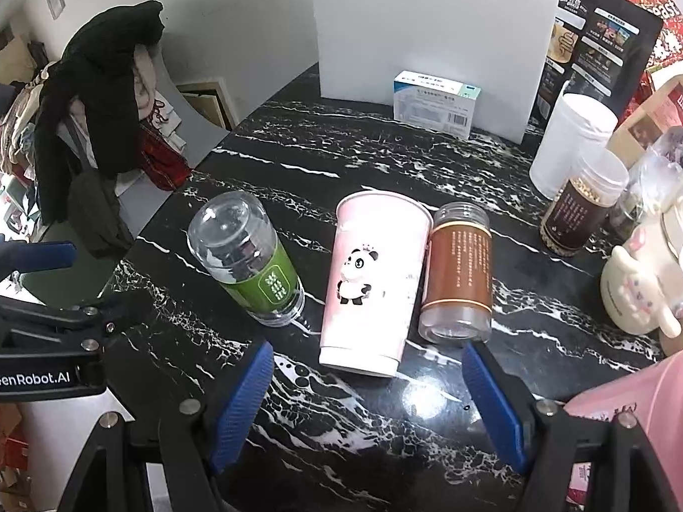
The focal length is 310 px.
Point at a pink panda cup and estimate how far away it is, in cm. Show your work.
Pixel: (371, 279)
Edge pixels: (329, 274), (418, 291)
Span in the image = √((418 - 329)² + (291 - 274)²) = 91 px
Actual span ≈ 7.0 cm
Distance = focal length · actual span / span in the image = 310 · 7.0 / 91 = 23.8 cm
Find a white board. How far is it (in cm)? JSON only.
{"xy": [433, 40], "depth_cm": 33.9}
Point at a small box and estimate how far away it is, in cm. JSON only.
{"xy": [436, 102], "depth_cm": 38.4}
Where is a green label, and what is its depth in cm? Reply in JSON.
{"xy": [263, 286], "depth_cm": 21.8}
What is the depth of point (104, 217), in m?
0.661
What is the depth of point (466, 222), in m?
0.260
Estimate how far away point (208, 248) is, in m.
0.178
